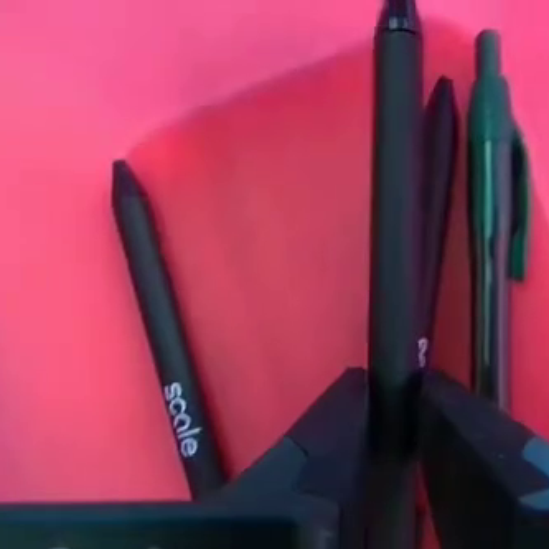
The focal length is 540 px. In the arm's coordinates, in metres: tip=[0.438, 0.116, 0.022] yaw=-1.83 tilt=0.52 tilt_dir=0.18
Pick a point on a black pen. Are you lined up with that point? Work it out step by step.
Black pen: pixel (396, 215)
Where the gripper would land: (398, 387)
Offset right in the image ≈ 0.001 m
Offset up in the image ≈ 0.033 m
Image right, in the arm's axes = (cos(yaw), sin(yaw)) = (cos(-1.83), sin(-1.83)) = (-0.256, -0.967)
Image up, in the arm's axes = (-sin(yaw), cos(yaw)) = (0.967, -0.256)
Move = offset right × image right + offset up × image up = 0.001 × (-0.256, -0.967) + 0.033 × (0.967, -0.256) = (0.032, -0.009) m
Target = tip + move = (0.438, 0.116) + (0.032, -0.009) = (0.470, 0.107) m
Length of the move = √(0.032² + (-0.009)²) = 0.033 m
Lined up (within 0.02 m)? 0.033 ≥ 0.02, so no
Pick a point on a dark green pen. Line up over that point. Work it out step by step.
Dark green pen: pixel (492, 208)
Where the gripper would land: (398, 387)
Offset right in the image ≈ 0.019 m
Offset up in the image ≈ 0.040 m
Image right, in the arm's axes = (cos(yaw), sin(yaw)) = (cos(-1.83), sin(-1.83)) = (-0.256, -0.967)
Image up, in the arm's axes = (-sin(yaw), cos(yaw)) = (0.967, -0.256)
Move = offset right × image right + offset up × image up = 0.019 × (-0.256, -0.967) + 0.040 × (0.967, -0.256) = (0.034, -0.029) m
Target = tip + move = (0.438, 0.116) + (0.034, -0.029) = (0.472, 0.087) m
Length of the move = √(0.034² + (-0.029)²) = 0.045 m
Lined up before the move (within 0.02 m)? 0.045 ≥ 0.02, so no
